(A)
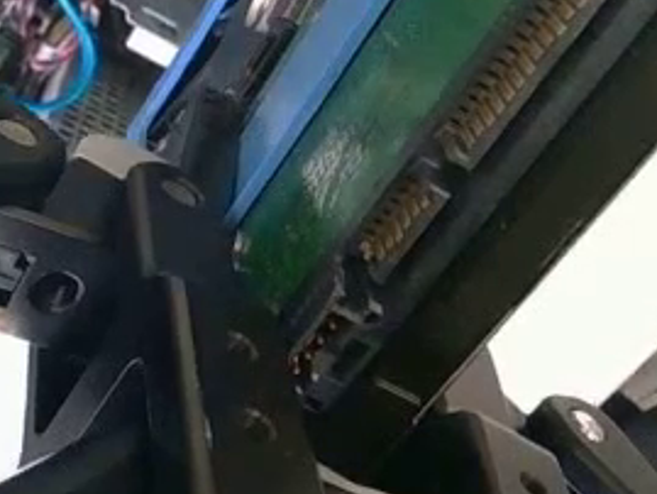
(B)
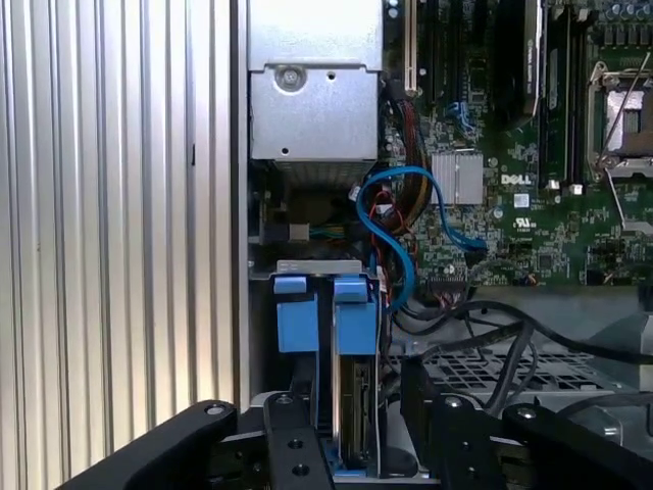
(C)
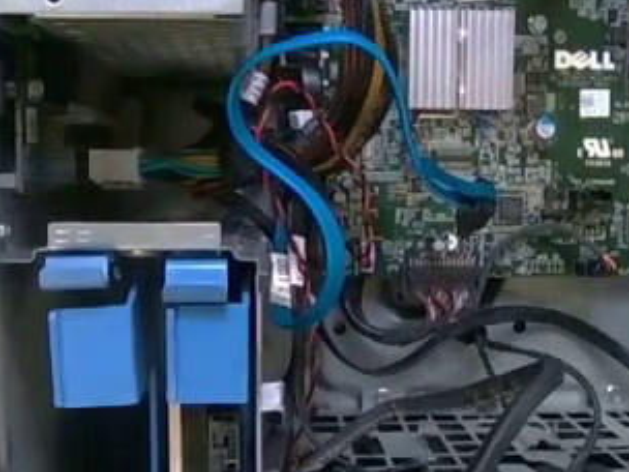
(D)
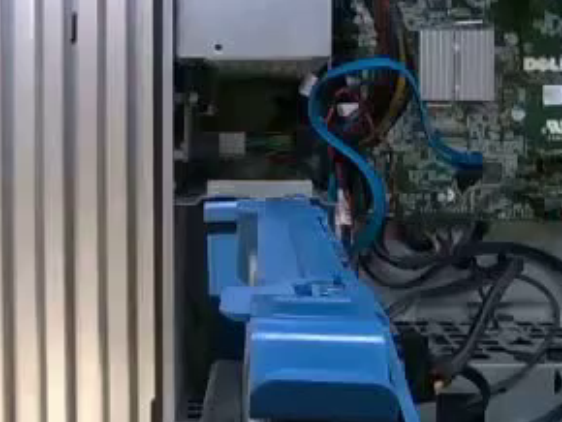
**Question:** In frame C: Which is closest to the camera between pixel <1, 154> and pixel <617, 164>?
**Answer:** pixel <1, 154>

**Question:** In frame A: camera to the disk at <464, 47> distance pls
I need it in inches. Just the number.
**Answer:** 4.0

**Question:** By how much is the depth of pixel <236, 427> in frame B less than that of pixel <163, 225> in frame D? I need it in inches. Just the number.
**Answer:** 7.8

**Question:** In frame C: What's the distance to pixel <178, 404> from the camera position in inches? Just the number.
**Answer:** 8.5

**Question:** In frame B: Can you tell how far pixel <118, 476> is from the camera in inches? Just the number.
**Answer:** 3.1

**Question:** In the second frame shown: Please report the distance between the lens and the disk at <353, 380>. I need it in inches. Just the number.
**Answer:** 8.6

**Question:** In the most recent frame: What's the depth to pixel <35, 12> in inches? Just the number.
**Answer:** 18.1

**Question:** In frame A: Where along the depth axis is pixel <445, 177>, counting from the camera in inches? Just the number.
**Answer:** 4.1

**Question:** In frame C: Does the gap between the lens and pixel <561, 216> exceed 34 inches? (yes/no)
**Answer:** No

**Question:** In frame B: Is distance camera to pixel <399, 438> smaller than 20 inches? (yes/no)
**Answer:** Yes

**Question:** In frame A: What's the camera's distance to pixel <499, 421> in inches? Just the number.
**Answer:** 4.7

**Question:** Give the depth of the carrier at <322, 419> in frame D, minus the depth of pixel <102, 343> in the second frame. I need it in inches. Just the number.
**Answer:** -10.2

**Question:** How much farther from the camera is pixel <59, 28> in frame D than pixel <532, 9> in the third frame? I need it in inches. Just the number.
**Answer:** 4.5

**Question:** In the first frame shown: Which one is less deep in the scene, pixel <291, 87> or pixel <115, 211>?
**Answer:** pixel <115, 211>

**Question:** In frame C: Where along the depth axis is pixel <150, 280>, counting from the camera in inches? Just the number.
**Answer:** 8.7

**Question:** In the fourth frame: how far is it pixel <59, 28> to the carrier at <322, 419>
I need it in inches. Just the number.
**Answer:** 16.2

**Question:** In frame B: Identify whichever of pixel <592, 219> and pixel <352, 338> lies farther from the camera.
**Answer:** pixel <592, 219>

